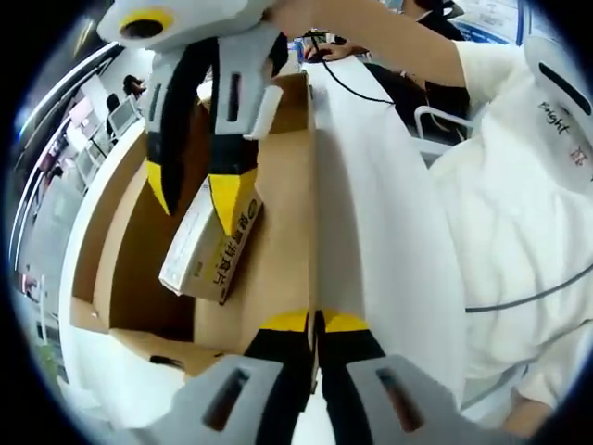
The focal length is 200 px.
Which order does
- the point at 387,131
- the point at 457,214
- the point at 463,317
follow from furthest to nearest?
the point at 387,131, the point at 457,214, the point at 463,317

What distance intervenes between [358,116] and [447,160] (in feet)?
0.523

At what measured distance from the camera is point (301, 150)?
0.802 feet

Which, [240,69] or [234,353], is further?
[234,353]

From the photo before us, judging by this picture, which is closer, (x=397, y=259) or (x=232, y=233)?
(x=232, y=233)

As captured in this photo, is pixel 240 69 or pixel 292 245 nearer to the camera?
pixel 240 69

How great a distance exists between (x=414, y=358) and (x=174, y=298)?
0.236 meters

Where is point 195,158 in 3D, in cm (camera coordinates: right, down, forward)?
(-14.3, -8.5, 20.7)

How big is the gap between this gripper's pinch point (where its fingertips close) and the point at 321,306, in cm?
4.1

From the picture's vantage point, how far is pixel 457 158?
0.686 ft

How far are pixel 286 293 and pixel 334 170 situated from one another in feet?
0.492

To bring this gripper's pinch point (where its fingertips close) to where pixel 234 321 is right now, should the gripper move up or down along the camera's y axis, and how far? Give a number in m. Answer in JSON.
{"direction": "down", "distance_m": 0.038}

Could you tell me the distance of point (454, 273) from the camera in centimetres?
15.2

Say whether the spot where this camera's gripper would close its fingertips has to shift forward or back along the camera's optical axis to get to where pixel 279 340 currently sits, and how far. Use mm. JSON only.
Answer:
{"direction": "back", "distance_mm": 50}

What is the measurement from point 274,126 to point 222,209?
193 mm

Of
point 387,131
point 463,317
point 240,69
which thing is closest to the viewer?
point 240,69

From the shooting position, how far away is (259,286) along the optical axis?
6.67 inches

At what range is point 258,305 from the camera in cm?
16.1

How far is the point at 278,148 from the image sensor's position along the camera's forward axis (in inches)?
9.96

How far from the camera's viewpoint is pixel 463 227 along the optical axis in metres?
0.164

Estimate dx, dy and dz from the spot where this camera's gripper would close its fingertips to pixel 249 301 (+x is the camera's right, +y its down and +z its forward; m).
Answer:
(-0.051, 0.019, 0.039)

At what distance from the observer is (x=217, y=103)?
0.080 meters

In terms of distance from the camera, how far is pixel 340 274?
0.557 feet

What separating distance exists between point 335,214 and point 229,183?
12.1cm

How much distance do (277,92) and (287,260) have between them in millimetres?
139

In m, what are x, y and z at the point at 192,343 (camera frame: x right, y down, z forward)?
(-0.115, 0.116, 0.141)

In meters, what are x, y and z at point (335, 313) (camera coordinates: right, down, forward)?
(0.015, 0.049, 0.099)
